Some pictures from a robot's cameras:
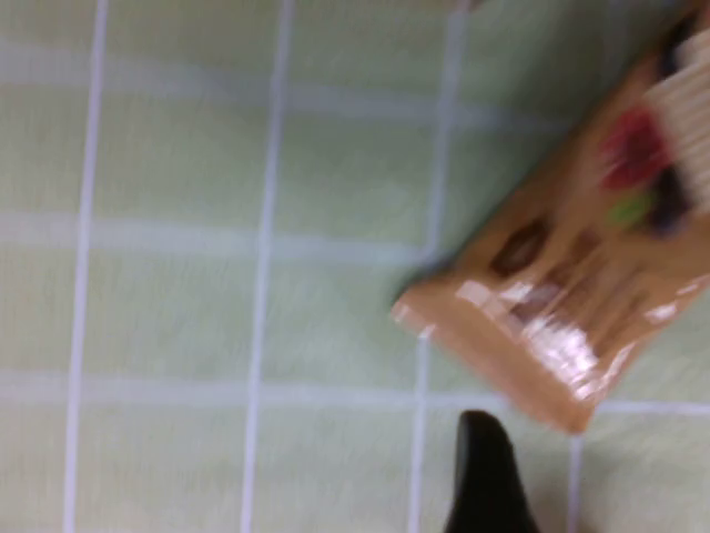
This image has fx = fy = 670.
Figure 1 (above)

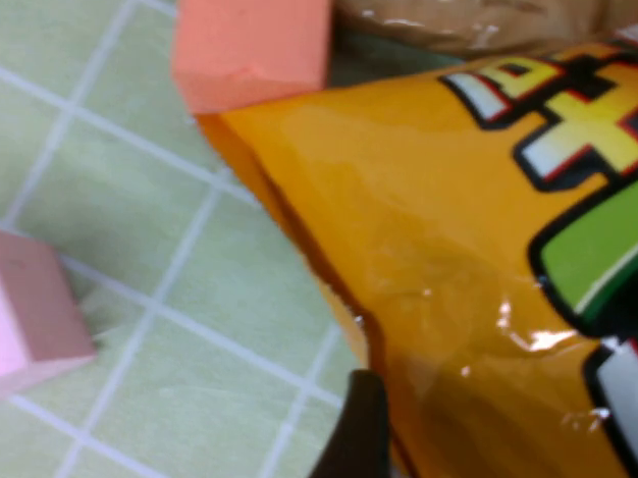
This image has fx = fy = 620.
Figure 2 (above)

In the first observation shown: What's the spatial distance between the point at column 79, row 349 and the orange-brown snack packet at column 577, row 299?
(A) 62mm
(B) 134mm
B
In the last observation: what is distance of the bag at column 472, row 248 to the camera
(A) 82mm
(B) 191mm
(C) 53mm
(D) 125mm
D
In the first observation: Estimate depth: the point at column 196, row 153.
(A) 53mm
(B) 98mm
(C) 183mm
C
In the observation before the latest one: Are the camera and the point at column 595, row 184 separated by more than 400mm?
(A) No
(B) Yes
A
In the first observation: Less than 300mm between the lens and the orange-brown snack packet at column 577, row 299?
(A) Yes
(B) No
A
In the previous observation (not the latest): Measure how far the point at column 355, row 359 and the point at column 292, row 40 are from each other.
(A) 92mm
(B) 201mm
A
